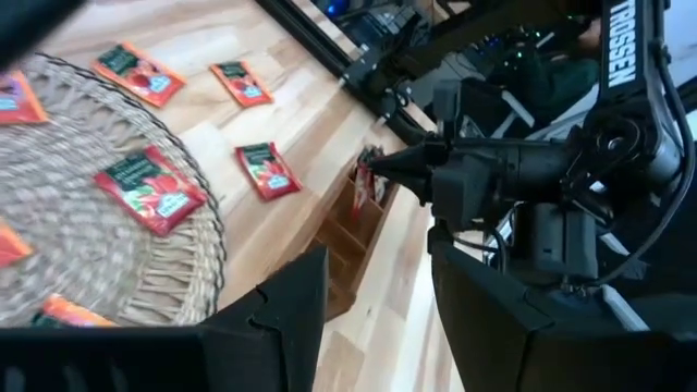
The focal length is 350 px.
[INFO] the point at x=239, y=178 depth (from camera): 40.6 cm.
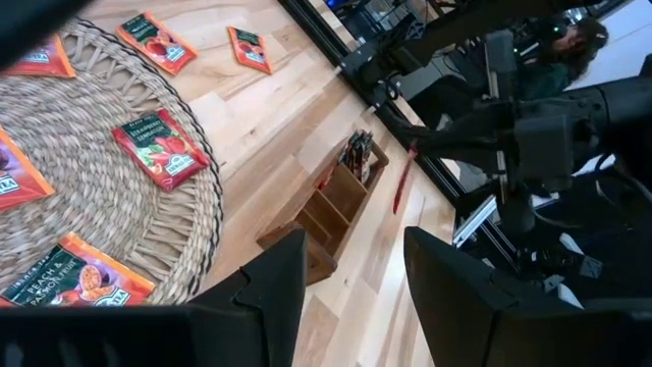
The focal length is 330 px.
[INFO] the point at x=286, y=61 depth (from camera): 57.8 cm.
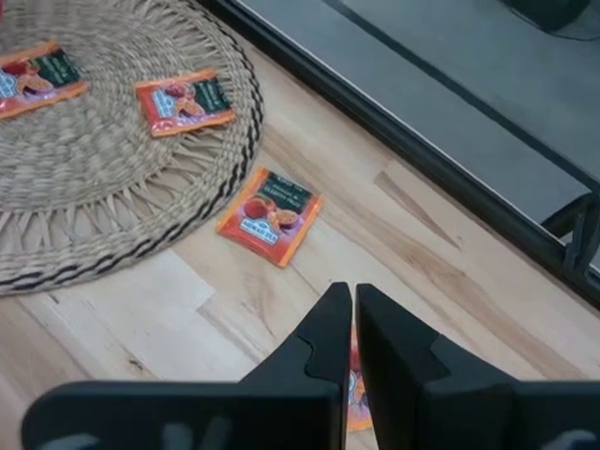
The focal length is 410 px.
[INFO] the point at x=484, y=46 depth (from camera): 210.0 cm.
